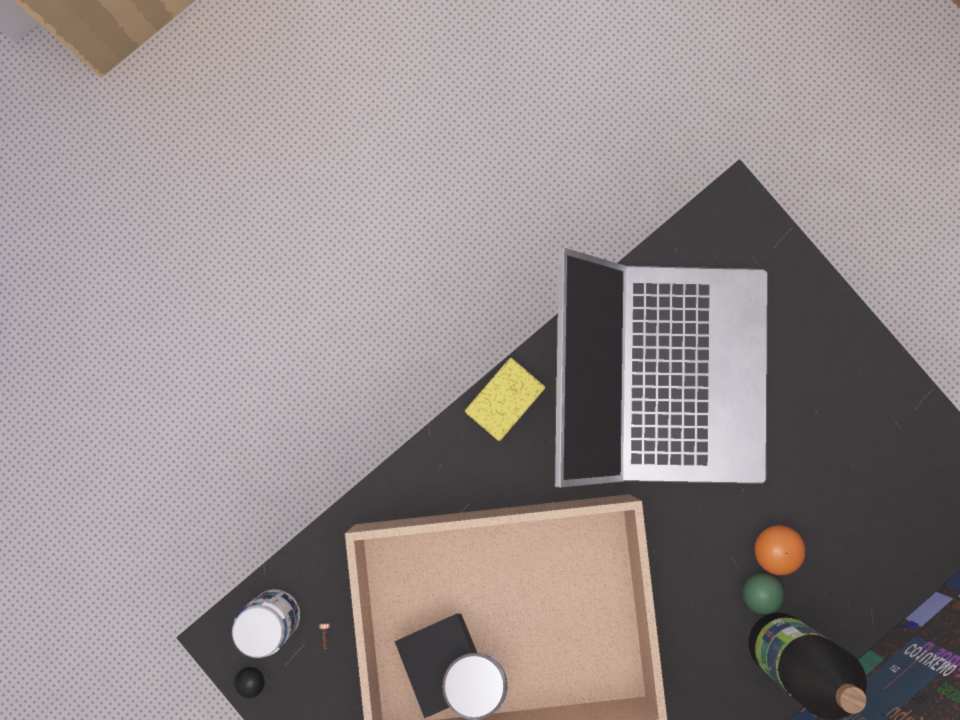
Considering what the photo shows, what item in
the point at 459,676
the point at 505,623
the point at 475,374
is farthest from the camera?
the point at 475,374

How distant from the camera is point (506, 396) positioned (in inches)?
60.88

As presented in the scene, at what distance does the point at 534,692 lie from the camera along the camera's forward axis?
1.555m

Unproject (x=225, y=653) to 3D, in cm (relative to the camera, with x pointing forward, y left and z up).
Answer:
(156.0, 36.7, -42.3)

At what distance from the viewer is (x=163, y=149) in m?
2.258

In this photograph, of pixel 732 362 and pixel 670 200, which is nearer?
pixel 732 362

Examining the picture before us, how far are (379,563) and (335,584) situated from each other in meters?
0.071

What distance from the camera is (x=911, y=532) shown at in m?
1.570

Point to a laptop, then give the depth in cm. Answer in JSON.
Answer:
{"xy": [660, 373], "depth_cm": 156.9}

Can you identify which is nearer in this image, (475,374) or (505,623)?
(505,623)

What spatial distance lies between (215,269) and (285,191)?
0.218 meters

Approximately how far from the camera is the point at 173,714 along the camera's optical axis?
7.217ft

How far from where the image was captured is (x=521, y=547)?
156.5 cm

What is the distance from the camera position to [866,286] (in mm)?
2245

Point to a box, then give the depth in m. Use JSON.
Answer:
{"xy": [434, 659], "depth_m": 1.487}

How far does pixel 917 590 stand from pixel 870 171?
101.9cm

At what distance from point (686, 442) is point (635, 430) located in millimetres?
76

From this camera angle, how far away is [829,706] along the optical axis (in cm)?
128.9

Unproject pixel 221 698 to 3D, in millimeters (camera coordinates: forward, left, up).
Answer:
(2202, 526, -689)
